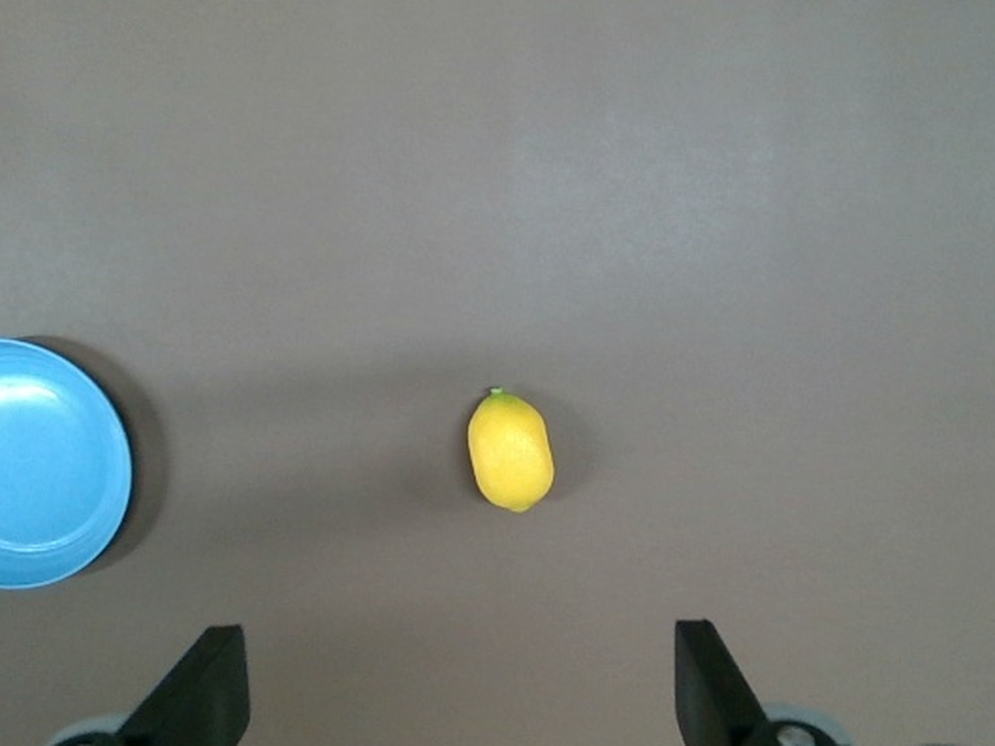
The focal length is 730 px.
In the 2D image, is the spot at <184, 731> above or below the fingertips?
below
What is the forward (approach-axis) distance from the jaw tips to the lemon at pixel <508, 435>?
0.360 metres
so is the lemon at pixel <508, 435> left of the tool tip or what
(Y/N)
N
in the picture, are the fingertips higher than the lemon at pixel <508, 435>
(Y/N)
N
